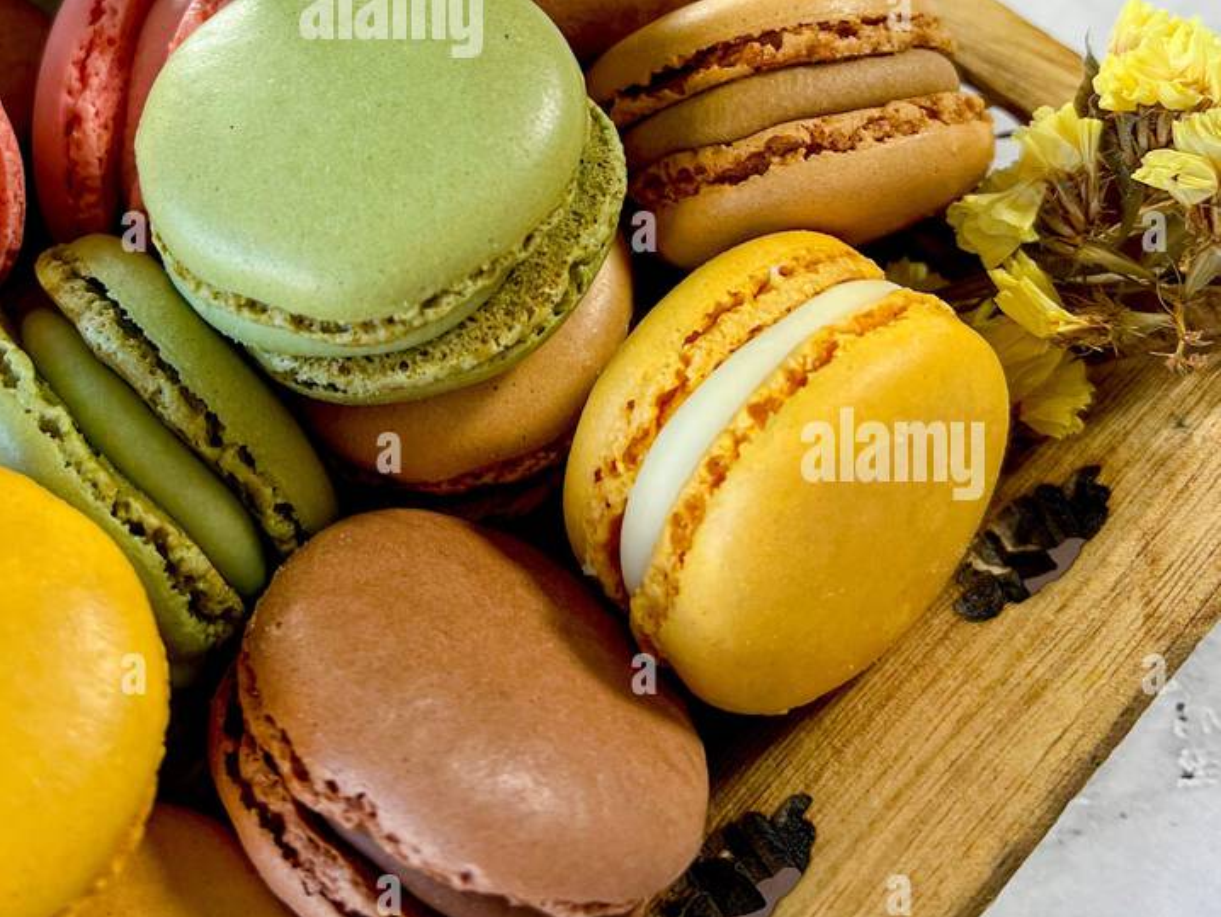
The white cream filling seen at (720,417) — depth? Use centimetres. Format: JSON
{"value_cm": 26.5}
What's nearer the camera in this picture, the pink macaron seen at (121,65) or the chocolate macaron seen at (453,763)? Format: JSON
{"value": "chocolate macaron"}
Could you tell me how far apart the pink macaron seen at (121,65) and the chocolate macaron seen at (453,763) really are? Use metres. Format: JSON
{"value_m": 0.086}
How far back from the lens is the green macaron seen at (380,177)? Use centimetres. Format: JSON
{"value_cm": 26.7}
